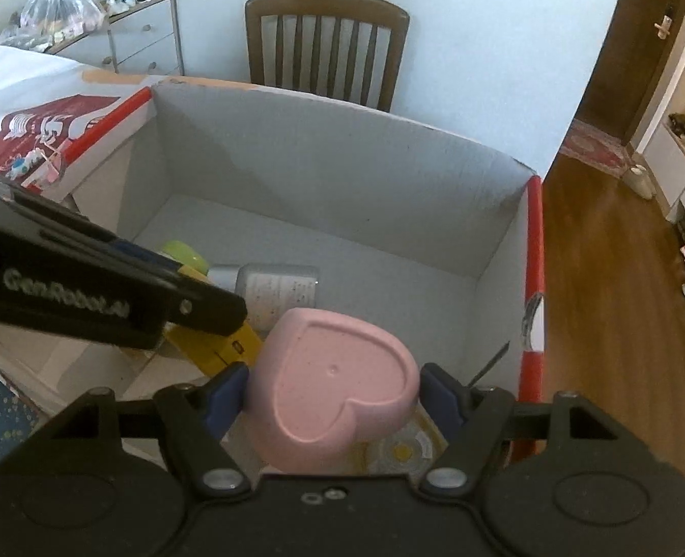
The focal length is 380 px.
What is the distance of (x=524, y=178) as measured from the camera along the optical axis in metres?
0.200

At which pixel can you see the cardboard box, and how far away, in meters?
[344,163], 0.242 meters

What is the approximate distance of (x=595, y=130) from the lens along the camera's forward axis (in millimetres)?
2116

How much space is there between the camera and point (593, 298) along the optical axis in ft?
4.172

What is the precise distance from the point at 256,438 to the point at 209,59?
131.3 centimetres

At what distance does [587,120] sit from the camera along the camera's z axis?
2097mm

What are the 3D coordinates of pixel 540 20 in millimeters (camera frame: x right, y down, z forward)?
(516, -670, 715)

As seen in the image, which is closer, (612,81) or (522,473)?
(522,473)

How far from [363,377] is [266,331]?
11.0 centimetres

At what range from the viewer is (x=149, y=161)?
0.870 ft

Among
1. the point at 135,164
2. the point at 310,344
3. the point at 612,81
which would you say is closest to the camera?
the point at 310,344

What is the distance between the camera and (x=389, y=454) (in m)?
0.185

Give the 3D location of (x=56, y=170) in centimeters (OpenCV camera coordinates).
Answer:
(-17.7, -6.7, 17.9)

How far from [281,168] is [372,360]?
0.179 metres

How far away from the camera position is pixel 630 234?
1.550 meters

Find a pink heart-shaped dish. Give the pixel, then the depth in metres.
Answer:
(337, 379), 0.119 metres

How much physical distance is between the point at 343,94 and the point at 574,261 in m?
1.135

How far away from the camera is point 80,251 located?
0.230 feet

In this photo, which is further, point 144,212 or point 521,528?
point 144,212
